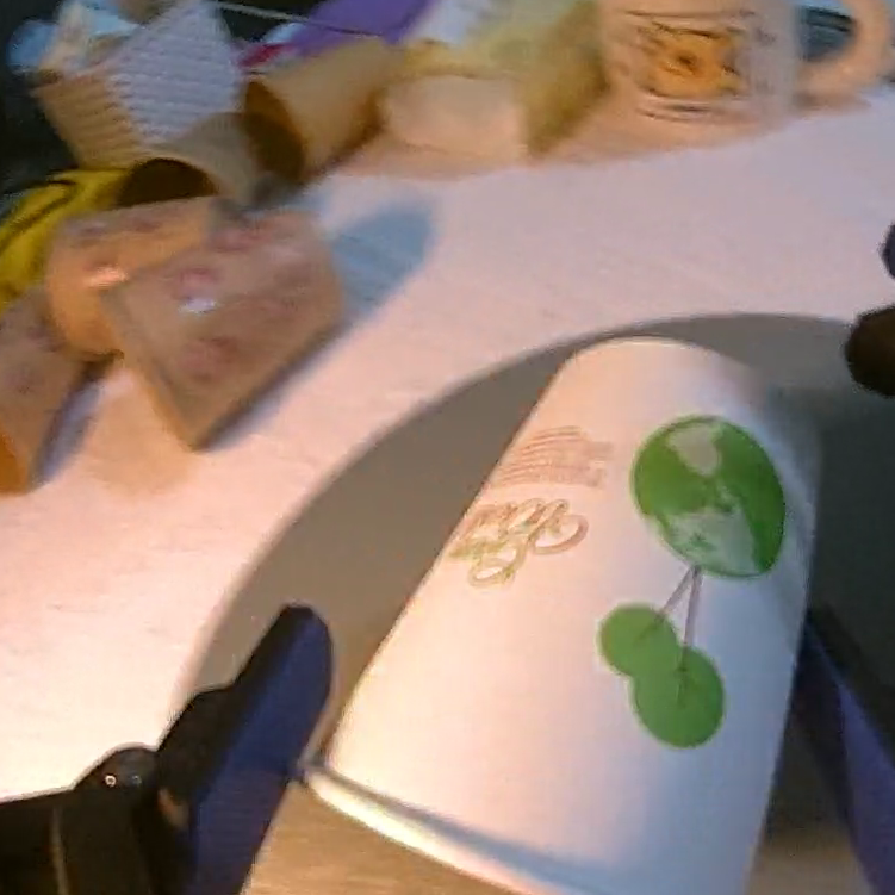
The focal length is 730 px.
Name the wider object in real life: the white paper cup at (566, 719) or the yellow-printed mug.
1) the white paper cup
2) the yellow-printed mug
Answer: 2)
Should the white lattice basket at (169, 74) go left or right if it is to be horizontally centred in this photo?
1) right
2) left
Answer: 1)
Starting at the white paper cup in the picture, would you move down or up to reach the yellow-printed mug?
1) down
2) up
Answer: 2)
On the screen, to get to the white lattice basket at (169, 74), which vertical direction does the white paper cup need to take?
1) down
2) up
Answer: 2)
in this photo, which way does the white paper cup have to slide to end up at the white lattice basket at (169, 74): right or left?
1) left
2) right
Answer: 1)
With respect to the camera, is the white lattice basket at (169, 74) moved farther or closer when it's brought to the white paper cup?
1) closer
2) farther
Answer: 1)
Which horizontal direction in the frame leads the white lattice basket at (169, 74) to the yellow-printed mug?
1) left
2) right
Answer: 2)
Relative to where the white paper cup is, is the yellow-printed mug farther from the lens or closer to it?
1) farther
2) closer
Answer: 1)
